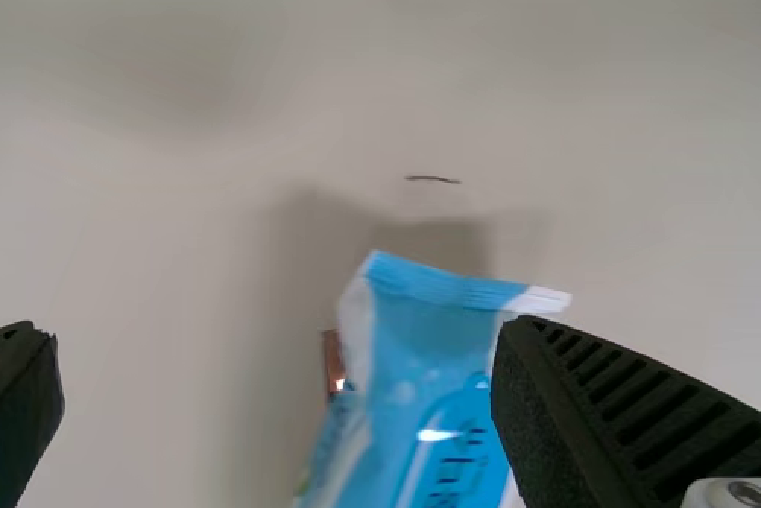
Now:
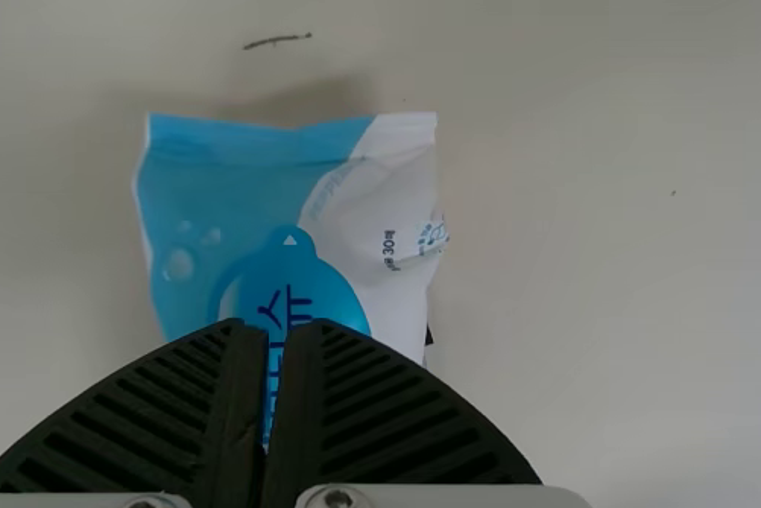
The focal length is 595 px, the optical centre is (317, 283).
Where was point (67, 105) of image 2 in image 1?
[247, 192]
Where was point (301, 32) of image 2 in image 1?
[454, 178]
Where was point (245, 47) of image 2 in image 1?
[406, 178]
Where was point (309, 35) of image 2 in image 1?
[459, 182]
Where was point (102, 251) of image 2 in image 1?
[247, 327]
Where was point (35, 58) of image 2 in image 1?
[228, 142]
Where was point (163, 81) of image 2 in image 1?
[336, 190]
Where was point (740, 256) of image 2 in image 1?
hidden
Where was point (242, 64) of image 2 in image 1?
[403, 192]
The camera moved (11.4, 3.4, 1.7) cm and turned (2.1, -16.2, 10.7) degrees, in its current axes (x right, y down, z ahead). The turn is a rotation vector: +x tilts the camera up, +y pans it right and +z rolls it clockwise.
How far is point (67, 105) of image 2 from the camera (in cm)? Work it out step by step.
Same point in image 1: (247, 192)
Lens distortion: small
With the camera's turn undone = (247, 192) rotated by (-2.1, 16.2, -10.7) degrees = (402, 213)
Disparity in x = 402 - 67 = 335 px
Pixels from centre = 402 - 317 = 85 px
Depth = (focal length * move right - pixels from centre * move ahead) / disparity = (595 * 11.4 - 85 * 1.7) / 335 = (6783 - 144.5) / 335 = 6638.5 / 335 = 19.8 cm
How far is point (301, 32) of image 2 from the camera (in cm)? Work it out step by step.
Same point in image 1: (454, 178)
Lens distortion: small
With the camera's turn undone = (454, 178) rotated by (-2.1, 16.2, -10.7) degrees = (623, 147)
Disparity in x = 623 - 301 = 322 px
Pixels from centre = 623 - 317 = 306 px
Depth = (focal length * move right - pixels from centre * move ahead) / disparity = (595 * 11.4 - 306 * 1.7) / 322 = (6783 - 520.2) / 322 = 6262.8 / 322 = 19.4 cm
